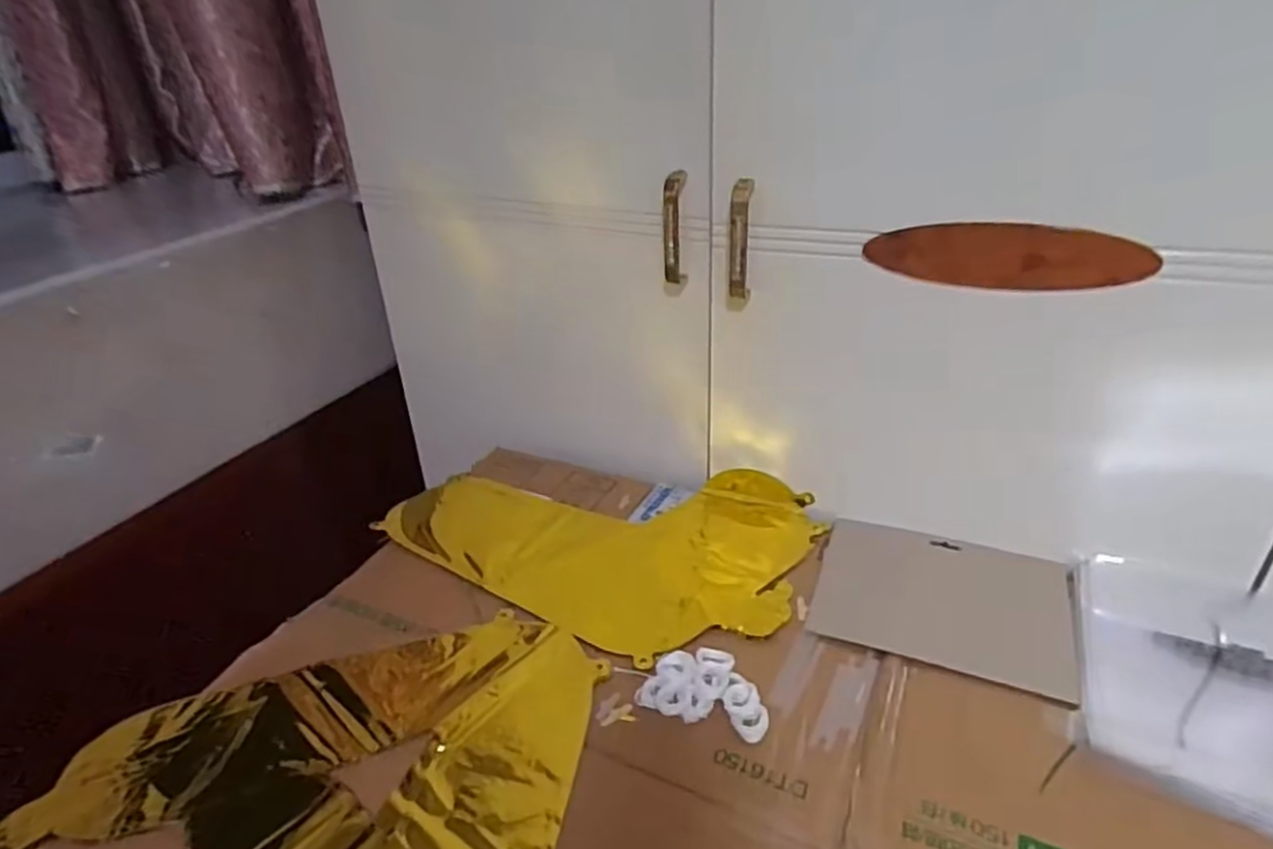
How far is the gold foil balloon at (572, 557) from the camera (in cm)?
71.7
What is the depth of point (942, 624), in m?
0.610
